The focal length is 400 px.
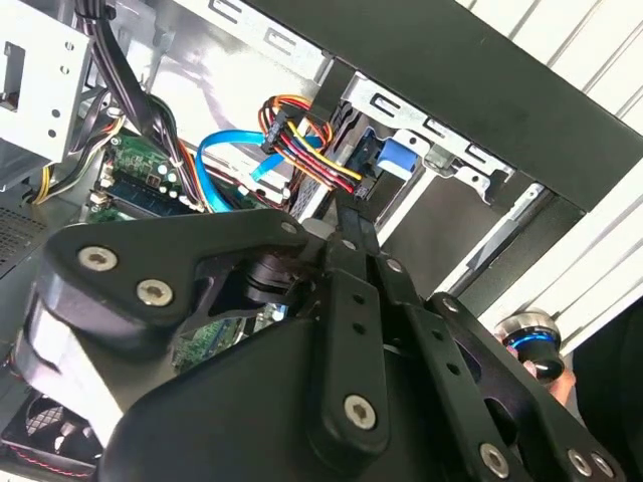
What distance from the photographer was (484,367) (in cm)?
10.4

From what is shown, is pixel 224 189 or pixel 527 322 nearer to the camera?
pixel 224 189

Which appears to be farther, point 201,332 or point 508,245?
point 201,332

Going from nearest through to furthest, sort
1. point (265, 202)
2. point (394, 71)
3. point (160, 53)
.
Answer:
point (394, 71)
point (160, 53)
point (265, 202)

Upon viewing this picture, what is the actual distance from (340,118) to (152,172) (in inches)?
7.01

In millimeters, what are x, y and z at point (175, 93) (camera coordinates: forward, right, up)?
(321, -117, 118)

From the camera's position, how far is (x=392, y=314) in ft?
0.353

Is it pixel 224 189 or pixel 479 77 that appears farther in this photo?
pixel 224 189

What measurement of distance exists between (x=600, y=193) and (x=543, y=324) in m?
0.301

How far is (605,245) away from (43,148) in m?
0.461

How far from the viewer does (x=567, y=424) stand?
88 millimetres

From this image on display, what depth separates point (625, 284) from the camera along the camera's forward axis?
0.413m

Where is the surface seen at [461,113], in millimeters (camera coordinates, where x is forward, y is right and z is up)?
(155, 55, 49)

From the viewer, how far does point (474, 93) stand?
0.494ft

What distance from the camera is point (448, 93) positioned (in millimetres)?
151

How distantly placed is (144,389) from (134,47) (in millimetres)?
250

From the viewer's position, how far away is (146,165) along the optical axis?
0.335 meters

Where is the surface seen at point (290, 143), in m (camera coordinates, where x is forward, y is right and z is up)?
(0.184, -0.013, 0.044)

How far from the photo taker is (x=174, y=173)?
1.090 ft

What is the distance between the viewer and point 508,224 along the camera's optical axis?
0.186 m

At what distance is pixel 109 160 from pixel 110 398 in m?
0.317

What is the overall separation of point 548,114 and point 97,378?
0.558 ft

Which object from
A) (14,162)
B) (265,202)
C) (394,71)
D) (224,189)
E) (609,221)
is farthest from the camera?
(609,221)
